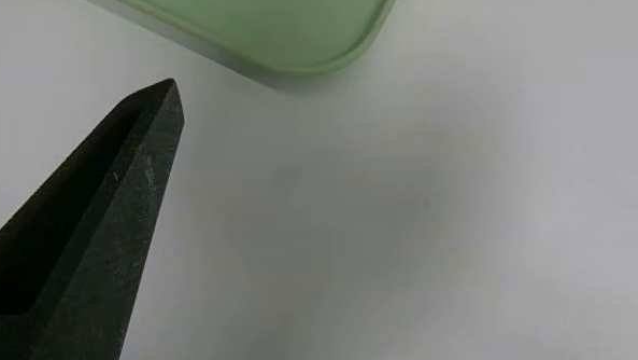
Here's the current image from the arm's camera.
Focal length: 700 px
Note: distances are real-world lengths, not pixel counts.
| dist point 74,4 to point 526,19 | 7.5 in |
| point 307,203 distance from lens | 10.9 in |
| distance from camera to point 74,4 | 11.6 in |
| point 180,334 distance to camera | 10.5 in |
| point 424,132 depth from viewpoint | 11.0 in |
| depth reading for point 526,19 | 11.4 in |
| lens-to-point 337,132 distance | 11.1 in |
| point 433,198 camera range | 10.8 in |
